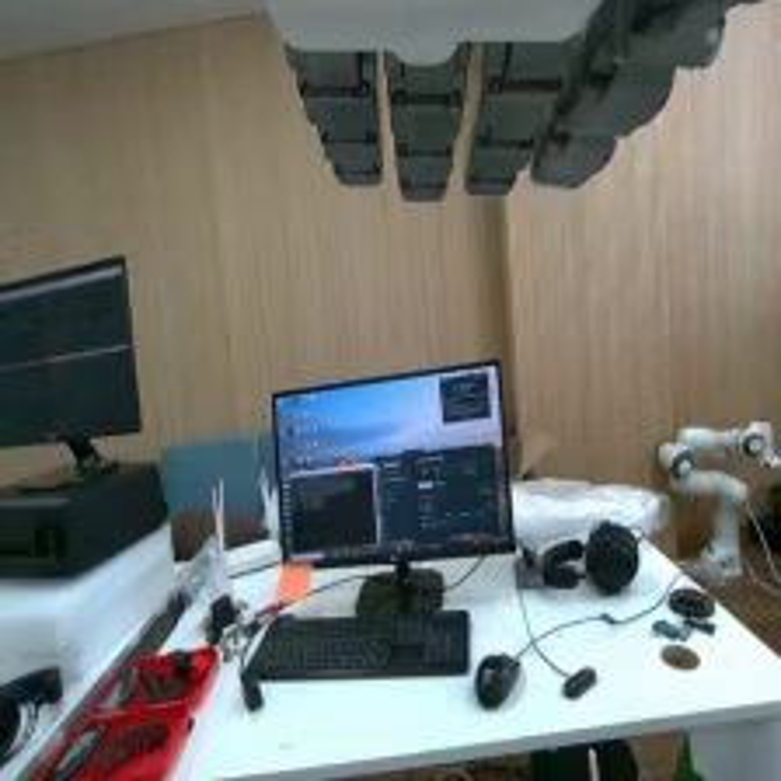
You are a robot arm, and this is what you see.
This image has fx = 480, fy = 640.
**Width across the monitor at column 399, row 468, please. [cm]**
The monitor at column 399, row 468: about 52.6 centimeters.

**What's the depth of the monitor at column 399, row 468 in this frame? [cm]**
109.6 centimeters from the camera.

